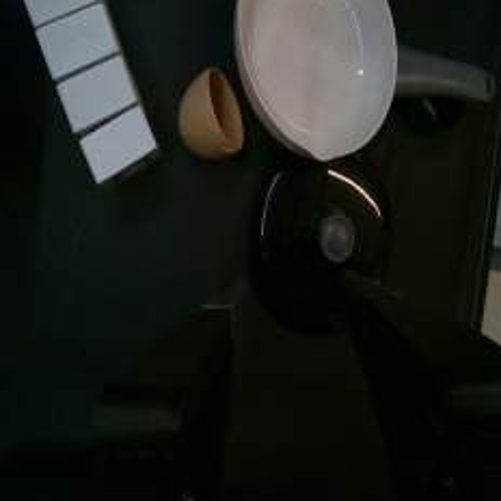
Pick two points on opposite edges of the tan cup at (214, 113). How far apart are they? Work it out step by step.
Real size ≈ 3.9 cm
Opposite edges: (179, 128), (236, 105)
Size in the image = sqrt((236 - 179)^2 + (128 - 105)^2) = 61 px
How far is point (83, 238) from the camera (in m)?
0.213
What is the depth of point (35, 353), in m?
0.212
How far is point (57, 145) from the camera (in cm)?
20.5
